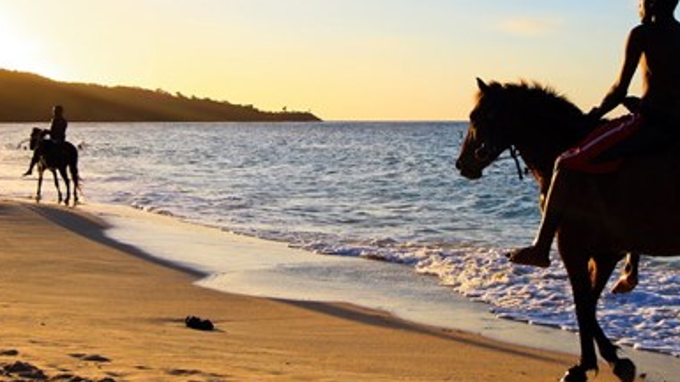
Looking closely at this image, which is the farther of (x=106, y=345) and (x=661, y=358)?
(x=661, y=358)

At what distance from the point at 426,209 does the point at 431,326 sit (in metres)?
15.4

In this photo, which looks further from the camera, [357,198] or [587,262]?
[357,198]

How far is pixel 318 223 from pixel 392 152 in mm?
49000

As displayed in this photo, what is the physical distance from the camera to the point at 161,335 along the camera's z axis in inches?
320

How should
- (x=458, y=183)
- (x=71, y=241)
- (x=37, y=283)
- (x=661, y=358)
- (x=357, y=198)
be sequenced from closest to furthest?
(x=661, y=358) < (x=37, y=283) < (x=71, y=241) < (x=357, y=198) < (x=458, y=183)

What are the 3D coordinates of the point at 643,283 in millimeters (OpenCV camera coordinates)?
(4200, 1284, 12591)

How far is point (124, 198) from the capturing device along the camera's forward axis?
27.9 meters

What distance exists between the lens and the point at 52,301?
961 cm

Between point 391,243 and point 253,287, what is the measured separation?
6.14 m

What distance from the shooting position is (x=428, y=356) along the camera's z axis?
796cm

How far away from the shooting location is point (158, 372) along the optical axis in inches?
247

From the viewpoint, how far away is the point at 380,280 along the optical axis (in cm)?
1330

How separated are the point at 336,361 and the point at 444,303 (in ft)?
13.7

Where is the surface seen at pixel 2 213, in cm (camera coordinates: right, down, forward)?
(-666, 44, 1870)

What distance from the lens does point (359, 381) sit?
647cm

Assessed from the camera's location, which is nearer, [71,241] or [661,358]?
[661,358]

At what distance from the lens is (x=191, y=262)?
14144 millimetres

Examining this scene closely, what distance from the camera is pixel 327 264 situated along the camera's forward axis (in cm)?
1473

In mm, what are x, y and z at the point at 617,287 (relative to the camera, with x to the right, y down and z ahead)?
(2172, 755, 7145)

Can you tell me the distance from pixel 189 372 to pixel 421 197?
23.0 meters

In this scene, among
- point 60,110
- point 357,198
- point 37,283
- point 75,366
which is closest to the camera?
point 75,366

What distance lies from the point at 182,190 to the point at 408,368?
25007 millimetres
